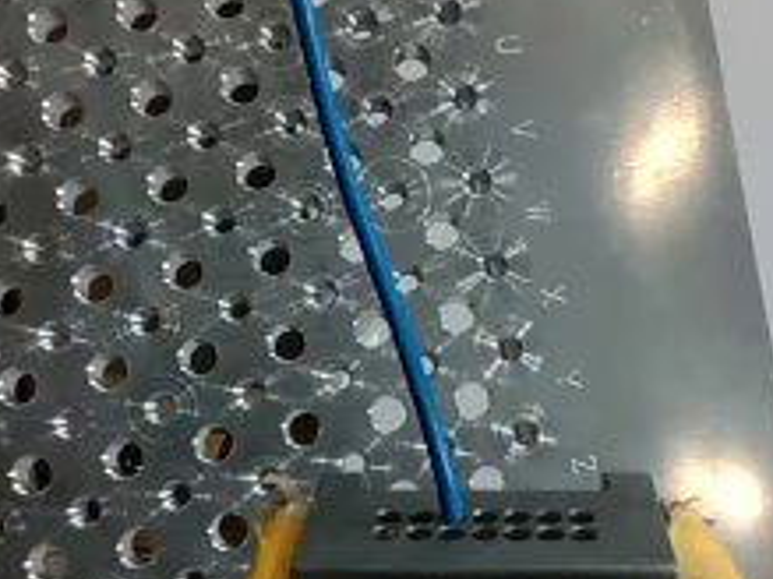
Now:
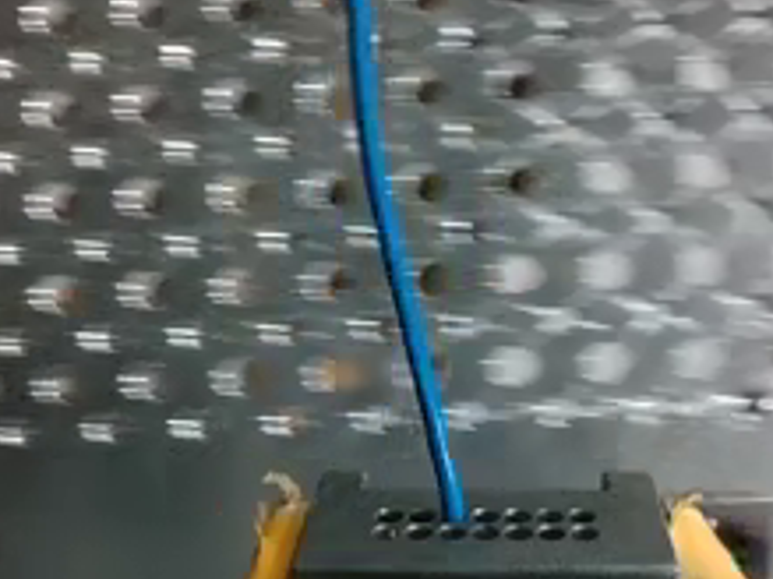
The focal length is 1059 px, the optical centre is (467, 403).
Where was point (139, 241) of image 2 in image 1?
out of view
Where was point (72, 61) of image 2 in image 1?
out of view
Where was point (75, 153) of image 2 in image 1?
out of view
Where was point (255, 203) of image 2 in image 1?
out of view
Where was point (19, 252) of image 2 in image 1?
out of view
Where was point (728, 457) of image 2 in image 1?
out of view
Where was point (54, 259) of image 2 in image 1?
out of view
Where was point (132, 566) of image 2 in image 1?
out of view
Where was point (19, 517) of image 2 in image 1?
out of view
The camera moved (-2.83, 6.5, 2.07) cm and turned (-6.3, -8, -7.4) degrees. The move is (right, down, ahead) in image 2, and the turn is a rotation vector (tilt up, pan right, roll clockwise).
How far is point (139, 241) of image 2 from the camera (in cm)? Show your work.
In image 1: out of view, so can't triangulate
Depth ≈ 23.1 cm
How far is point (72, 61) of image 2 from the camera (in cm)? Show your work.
In image 1: out of view, so can't triangulate
Depth ≈ 23.0 cm
